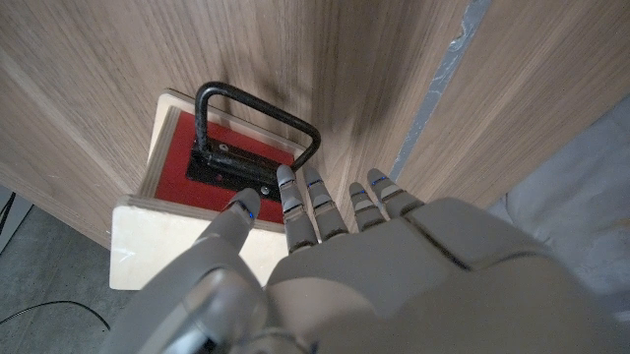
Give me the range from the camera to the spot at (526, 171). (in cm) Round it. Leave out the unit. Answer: 38
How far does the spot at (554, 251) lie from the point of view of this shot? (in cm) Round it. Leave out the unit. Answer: 35
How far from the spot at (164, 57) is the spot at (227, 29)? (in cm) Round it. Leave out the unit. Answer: 5
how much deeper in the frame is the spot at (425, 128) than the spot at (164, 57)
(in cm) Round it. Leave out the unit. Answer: 10
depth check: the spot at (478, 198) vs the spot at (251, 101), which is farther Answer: spot at (478, 198)
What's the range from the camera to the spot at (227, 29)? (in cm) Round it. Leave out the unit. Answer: 16
